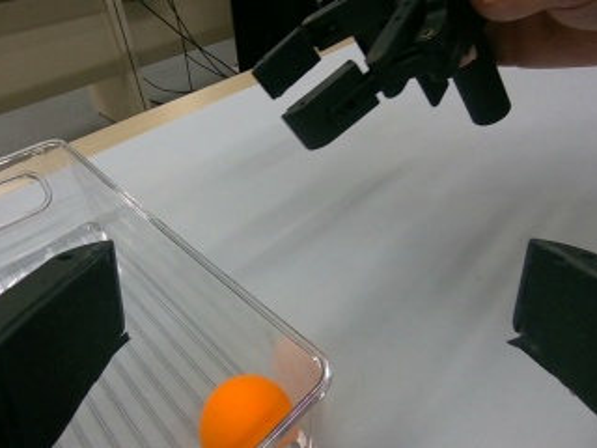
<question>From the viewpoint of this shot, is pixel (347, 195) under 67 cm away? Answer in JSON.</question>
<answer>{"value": true}</answer>
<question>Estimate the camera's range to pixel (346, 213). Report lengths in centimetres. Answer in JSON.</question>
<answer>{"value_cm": 31.6}</answer>
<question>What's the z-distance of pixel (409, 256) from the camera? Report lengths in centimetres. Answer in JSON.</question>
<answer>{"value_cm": 27.8}</answer>
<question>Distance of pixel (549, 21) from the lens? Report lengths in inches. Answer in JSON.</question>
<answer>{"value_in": 8.7}</answer>
